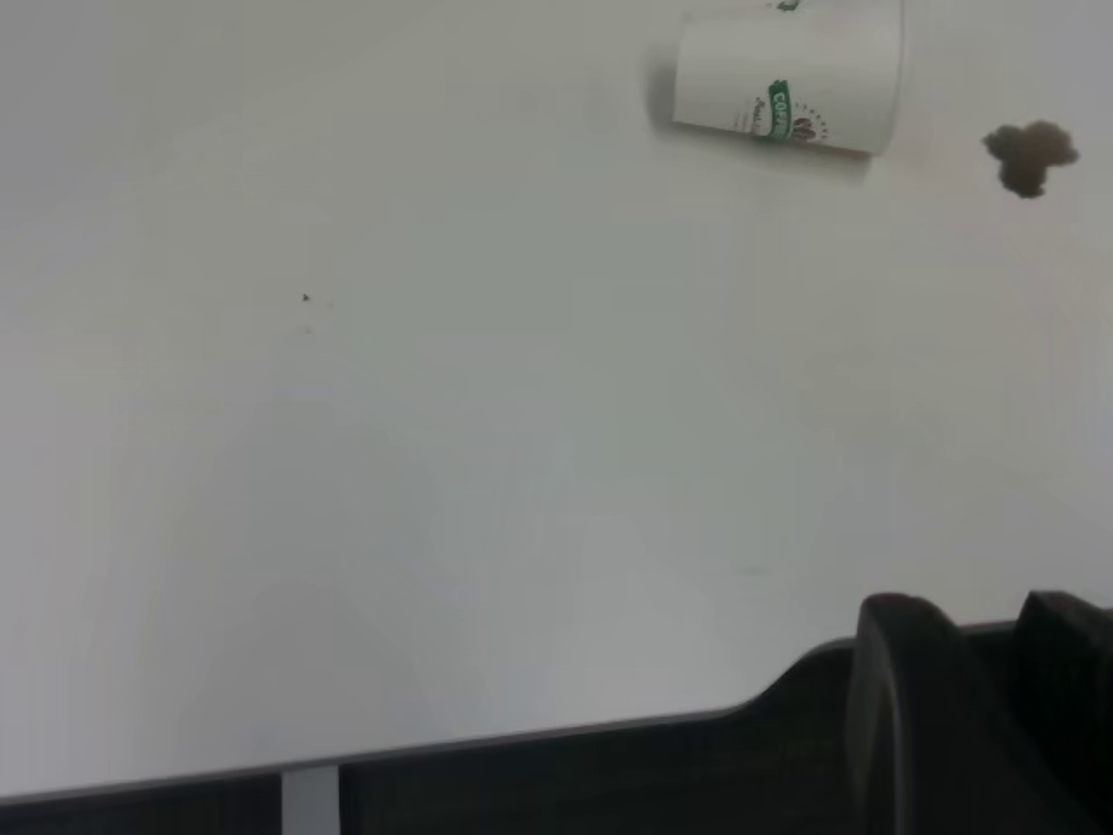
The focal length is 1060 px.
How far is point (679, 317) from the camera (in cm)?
57.0
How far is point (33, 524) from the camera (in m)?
0.490
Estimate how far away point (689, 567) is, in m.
0.504
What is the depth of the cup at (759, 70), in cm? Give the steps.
Real size ≈ 12.2 cm
Opposite edges: (674, 65), (902, 80)
Size in pixels = √((902 − 674)² + (80 − 65)²) = 228 px
Distance from the camera = focal length × real size / size in pixels = 1060 × 12.2 / 228 = 56.7 cm
